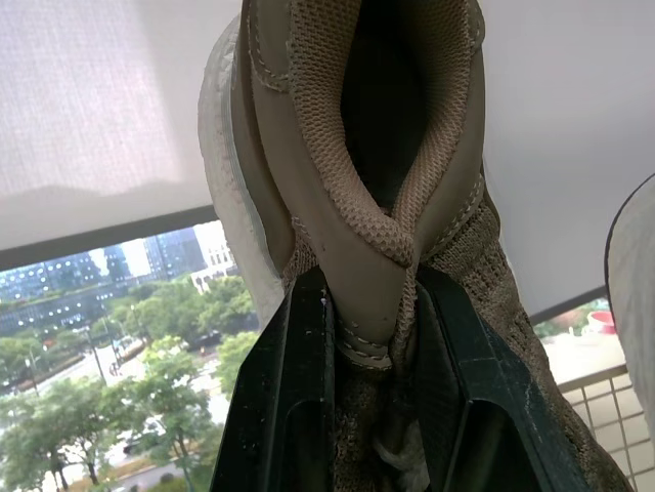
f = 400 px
Which is nearer to us in this shot, point (101, 327) or point (360, 463)? Point (360, 463).
Find the distance between point (529, 337) and point (32, 175). Approximately 0.736 meters.
What's nearer the camera in this picture, point (529, 337) or point (271, 167)? Point (271, 167).
Point (360, 463) is how far from point (101, 327)? Approximately 0.719 meters.
